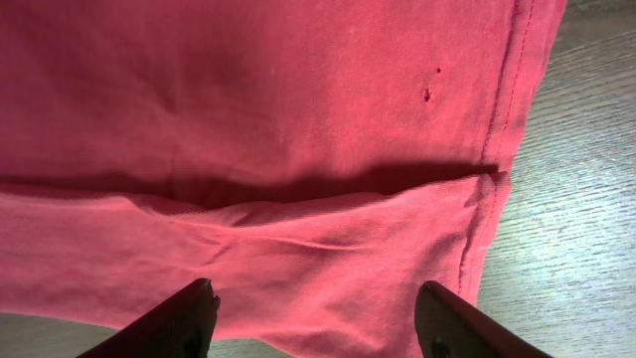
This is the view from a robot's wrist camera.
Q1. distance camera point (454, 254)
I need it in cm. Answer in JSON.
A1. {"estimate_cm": 16.4}

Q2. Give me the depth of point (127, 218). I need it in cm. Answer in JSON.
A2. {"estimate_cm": 19.0}

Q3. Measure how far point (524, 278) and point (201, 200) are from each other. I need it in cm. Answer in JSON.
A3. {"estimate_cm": 18.0}

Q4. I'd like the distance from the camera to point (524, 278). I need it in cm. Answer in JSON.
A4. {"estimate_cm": 17.1}

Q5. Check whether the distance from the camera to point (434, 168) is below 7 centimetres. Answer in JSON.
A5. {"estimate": false}

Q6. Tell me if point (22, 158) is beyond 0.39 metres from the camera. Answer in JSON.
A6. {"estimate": false}

